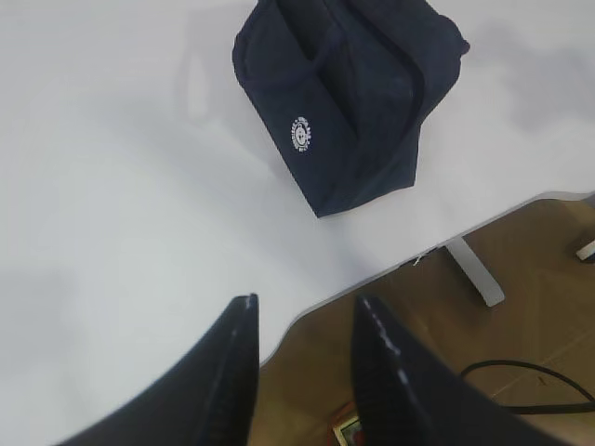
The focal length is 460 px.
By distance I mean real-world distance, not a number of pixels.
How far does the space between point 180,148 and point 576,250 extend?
1.303 meters

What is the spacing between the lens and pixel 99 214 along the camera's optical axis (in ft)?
1.571

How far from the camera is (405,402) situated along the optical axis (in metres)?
0.072

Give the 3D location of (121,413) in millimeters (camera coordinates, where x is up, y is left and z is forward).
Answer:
(-31, 26, 68)

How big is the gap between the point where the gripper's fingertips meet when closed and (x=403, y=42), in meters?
0.308

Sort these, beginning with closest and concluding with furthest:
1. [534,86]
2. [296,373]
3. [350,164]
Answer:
[350,164], [534,86], [296,373]

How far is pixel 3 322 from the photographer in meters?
0.417

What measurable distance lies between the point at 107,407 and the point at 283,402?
0.776 metres

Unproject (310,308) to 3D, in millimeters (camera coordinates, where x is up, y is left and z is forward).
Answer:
(-100, -13, 452)

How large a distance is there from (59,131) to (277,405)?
831mm

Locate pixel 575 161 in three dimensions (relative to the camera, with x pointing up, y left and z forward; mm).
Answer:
(56, -334, 553)

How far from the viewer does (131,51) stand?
1.969ft

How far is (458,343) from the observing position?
1246 millimetres

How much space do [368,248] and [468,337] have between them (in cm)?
91.2

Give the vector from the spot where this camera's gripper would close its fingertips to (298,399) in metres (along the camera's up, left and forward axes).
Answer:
(-0.424, 0.000, 0.984)

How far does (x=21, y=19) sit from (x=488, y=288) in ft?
3.932

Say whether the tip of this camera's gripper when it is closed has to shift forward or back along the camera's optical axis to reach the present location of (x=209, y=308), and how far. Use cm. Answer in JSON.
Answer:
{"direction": "forward", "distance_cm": 32.2}

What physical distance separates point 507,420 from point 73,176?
0.514 meters

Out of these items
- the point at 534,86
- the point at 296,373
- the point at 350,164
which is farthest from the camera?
the point at 296,373

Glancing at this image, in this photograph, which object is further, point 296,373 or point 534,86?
point 296,373

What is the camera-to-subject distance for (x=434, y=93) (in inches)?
14.47

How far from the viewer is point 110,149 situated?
0.520 meters

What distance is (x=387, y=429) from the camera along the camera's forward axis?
0.272 ft

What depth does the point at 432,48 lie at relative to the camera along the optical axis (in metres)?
0.363

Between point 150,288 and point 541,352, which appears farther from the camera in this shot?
point 541,352

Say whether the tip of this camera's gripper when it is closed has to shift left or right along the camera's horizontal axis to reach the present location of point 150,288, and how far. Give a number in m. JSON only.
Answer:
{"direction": "left", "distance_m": 0.146}

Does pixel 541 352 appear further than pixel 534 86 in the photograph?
Yes
